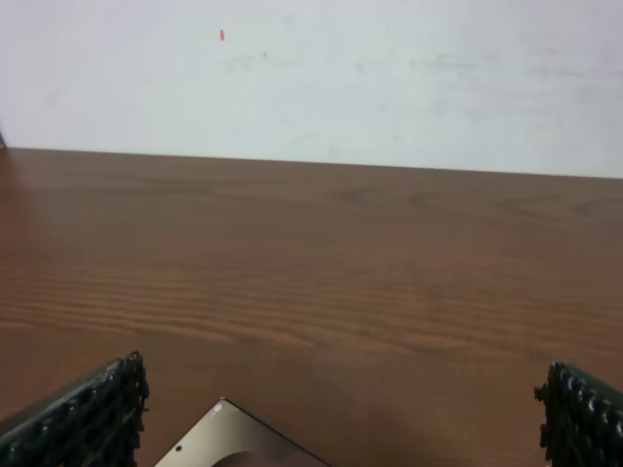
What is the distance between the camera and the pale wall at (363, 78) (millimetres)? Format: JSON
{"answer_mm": 548}

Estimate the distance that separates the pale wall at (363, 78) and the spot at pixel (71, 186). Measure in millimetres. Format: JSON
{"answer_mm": 393}

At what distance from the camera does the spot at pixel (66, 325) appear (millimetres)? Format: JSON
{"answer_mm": 348}

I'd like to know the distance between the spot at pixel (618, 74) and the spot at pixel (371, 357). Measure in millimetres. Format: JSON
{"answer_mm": 492}

